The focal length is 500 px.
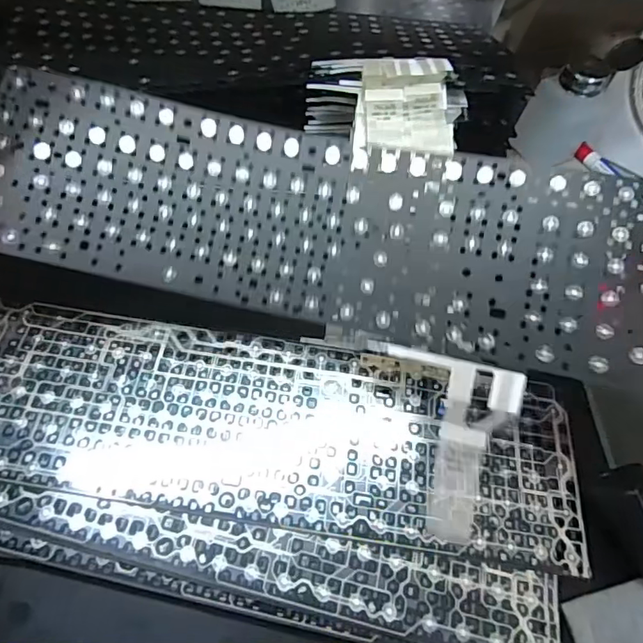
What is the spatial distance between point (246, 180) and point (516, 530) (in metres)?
0.281

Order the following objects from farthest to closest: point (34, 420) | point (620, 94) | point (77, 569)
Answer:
point (620, 94)
point (34, 420)
point (77, 569)

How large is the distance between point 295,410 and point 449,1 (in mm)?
426

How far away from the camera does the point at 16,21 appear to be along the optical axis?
0.424 meters

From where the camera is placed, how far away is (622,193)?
290 millimetres

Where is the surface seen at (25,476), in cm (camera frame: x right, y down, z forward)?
(-17.8, 9.2, 30.5)

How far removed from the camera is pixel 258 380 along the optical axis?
348 millimetres

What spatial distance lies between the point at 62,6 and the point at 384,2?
12.16 inches

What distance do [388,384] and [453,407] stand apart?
0.056 m

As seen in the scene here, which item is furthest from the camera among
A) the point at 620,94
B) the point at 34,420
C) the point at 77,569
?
the point at 620,94

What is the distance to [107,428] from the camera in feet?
1.067

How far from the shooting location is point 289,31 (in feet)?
1.425

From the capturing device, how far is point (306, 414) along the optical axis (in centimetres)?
34.0

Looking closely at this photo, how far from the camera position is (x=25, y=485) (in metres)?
0.303

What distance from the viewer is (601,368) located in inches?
11.27

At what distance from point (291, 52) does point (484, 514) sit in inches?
14.81

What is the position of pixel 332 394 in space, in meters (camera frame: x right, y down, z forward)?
(0.007, 0.049, 0.347)

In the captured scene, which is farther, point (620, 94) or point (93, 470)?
point (620, 94)

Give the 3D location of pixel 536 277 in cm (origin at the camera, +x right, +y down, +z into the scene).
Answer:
(12.7, -2.6, 29.7)

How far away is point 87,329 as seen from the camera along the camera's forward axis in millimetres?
356

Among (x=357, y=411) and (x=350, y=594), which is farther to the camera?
(x=357, y=411)

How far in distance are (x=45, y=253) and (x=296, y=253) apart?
156mm
